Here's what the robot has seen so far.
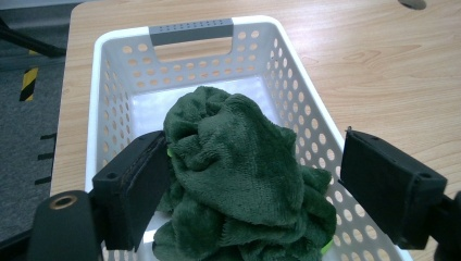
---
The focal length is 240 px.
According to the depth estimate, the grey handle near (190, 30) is 22.2 cm from the camera.
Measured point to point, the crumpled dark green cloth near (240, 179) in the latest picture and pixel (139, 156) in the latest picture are 7.2 cm apart.
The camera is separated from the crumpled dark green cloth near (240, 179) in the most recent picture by 13.5 cm.
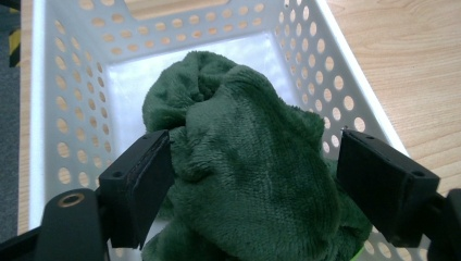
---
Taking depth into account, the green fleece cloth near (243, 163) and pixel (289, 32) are 13.9 cm apart.
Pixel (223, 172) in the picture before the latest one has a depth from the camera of 13.8 cm.
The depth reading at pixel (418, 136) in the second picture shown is 19.6 cm.
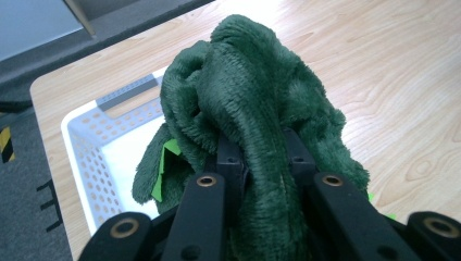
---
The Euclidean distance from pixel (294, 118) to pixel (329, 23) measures 42.6 cm.
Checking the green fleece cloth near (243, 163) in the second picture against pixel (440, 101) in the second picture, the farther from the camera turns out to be pixel (440, 101) in the second picture.
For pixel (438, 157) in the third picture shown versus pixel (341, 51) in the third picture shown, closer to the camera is pixel (438, 157) in the third picture shown.
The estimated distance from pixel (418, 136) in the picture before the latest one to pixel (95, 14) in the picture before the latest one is 26.9 cm.
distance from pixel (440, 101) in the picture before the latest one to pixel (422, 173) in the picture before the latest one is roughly 19.9 cm
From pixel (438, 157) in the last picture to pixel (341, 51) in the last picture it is 21.6 cm.
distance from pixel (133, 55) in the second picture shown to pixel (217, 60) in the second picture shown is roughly 8.9 cm
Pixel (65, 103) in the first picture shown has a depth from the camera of 25.8 cm.
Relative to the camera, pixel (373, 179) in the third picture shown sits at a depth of 30.9 cm.
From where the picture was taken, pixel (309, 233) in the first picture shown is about 18.4 cm away.
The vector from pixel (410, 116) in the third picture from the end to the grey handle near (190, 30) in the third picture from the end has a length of 26.8 cm.
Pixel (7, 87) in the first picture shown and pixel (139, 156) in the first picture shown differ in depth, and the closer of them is pixel (139, 156) in the first picture shown.
